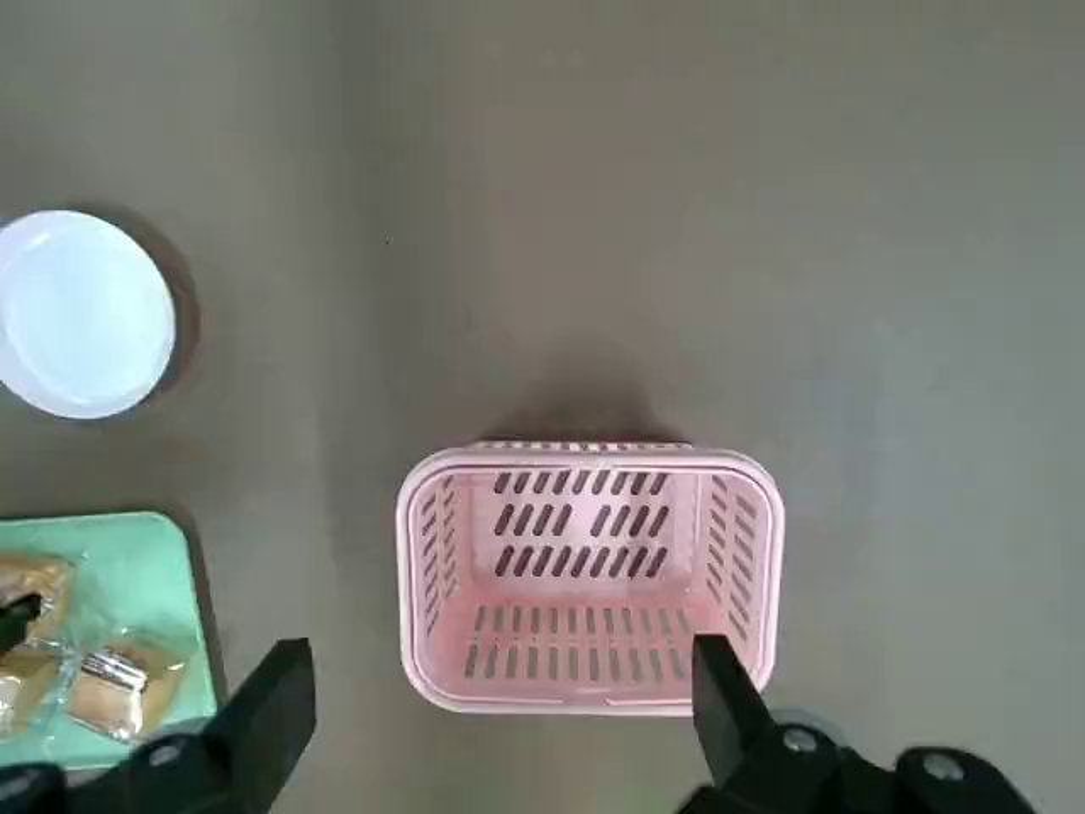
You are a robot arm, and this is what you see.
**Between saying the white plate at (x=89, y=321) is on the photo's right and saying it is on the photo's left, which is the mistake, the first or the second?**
the first

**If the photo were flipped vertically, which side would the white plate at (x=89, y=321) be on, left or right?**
left

